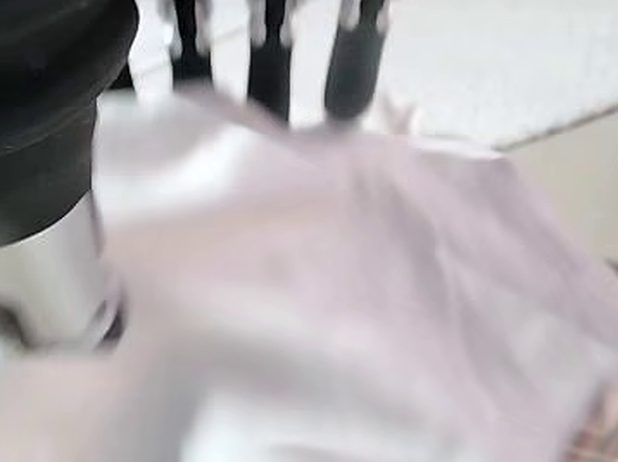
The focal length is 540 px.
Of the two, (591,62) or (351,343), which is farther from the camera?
(591,62)

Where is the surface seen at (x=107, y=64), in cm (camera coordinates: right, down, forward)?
(-2.5, -2.1, 6.3)

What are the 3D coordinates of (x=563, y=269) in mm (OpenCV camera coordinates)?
(74, 11, 187)

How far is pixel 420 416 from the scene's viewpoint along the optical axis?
0.503 feet

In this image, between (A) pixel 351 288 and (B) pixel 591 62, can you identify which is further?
(B) pixel 591 62

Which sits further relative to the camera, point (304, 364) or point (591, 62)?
point (591, 62)

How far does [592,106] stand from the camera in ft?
0.95

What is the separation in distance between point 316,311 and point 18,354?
0.09 metres

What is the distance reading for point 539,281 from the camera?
0.18 metres

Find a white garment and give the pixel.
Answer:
[353, 316]

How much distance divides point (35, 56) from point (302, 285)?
11.6 centimetres

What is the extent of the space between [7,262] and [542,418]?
0.475ft

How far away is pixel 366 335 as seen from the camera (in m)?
0.16

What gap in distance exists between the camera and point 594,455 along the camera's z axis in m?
0.17

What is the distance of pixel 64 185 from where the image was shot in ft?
0.23

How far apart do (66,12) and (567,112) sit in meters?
0.28

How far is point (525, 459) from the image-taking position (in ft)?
0.52

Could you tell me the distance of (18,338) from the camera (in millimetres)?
88
